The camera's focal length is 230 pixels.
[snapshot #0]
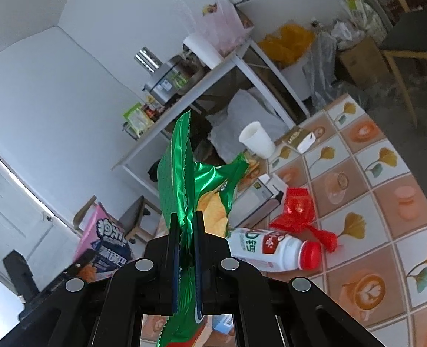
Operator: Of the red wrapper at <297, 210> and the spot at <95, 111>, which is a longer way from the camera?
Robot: spot at <95, 111>
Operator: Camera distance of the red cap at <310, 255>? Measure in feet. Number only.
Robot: 1
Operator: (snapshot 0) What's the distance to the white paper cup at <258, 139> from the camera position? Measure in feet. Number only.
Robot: 2
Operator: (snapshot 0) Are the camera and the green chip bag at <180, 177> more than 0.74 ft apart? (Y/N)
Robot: N
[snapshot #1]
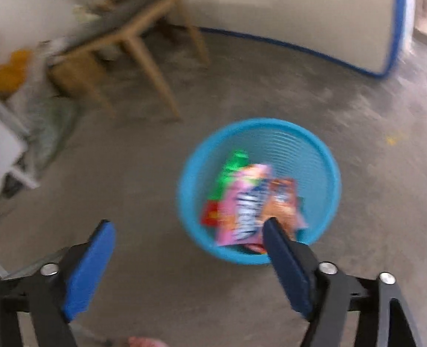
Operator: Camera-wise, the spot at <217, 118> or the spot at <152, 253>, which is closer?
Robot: spot at <152, 253>
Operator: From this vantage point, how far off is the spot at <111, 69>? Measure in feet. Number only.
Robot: 4
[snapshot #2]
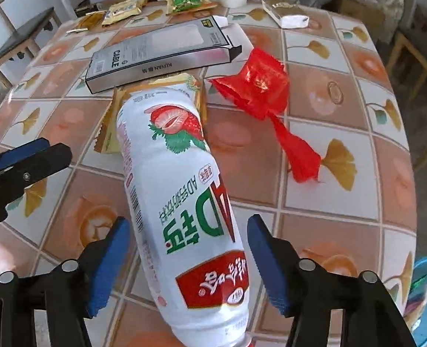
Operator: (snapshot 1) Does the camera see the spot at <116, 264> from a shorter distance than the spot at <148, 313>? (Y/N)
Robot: N
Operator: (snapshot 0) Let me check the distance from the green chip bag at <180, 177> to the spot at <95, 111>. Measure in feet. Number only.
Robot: 8
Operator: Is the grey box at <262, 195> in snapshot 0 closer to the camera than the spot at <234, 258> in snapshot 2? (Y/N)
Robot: N
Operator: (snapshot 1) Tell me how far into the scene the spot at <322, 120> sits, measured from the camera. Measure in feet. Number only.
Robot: 2
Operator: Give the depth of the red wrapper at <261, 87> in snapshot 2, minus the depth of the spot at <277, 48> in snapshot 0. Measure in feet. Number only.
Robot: -4
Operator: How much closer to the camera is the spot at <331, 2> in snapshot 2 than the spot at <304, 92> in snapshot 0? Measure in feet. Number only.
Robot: 2
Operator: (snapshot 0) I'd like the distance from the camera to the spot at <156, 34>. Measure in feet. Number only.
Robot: 7
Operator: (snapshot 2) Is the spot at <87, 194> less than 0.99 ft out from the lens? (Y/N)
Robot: Y
